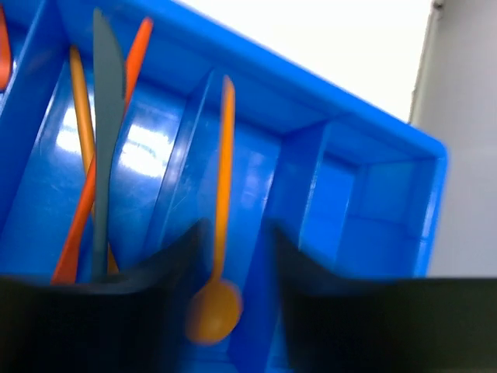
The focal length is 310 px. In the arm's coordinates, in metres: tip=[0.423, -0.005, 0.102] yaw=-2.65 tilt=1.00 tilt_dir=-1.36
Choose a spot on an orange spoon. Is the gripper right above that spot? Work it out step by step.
Orange spoon: pixel (70, 256)
Where the gripper would land: (196, 219)
Gap right in the picture ≈ -0.078 m
Gap up in the picture ≈ -0.019 m
Picture right, in the arm's axes = (cos(yaw), sin(yaw)) = (cos(-2.65), sin(-2.65)) = (-0.882, -0.472)
Picture up, in the arm's axes = (-sin(yaw), cos(yaw)) = (0.472, -0.882)
Move = gap right × picture right + gap up × picture up = -0.078 × (-0.882, -0.472) + (-0.019) × (0.472, -0.882) = (0.060, 0.054) m
Goal = tip + move = (0.423, -0.005) + (0.060, 0.054) = (0.483, 0.049) m
Length of the move = √(0.060² + 0.054²) = 0.081 m
Lined up (within 0.02 m)? 0.081 ≥ 0.02, so no
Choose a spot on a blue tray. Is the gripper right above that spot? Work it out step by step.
Blue tray: pixel (327, 165)
Where the gripper would land: (196, 219)
Gap right in the picture ≈ 0.114 m
Gap up in the picture ≈ 0.046 m
Picture right, in the arm's axes = (cos(yaw), sin(yaw)) = (cos(-2.65), sin(-2.65)) = (-0.882, -0.472)
Picture up, in the arm's axes = (-sin(yaw), cos(yaw)) = (0.472, -0.882)
Move = gap right × picture right + gap up × picture up = 0.114 × (-0.882, -0.472) + 0.046 × (0.472, -0.882) = (-0.079, -0.094) m
Goal = tip + move = (0.423, -0.005) + (-0.079, -0.094) = (0.344, -0.099) m
Length of the move = √((-0.079)² + (-0.094)²) = 0.123 m
Lined up (within 0.02 m)? 0.123 ≥ 0.02, so no
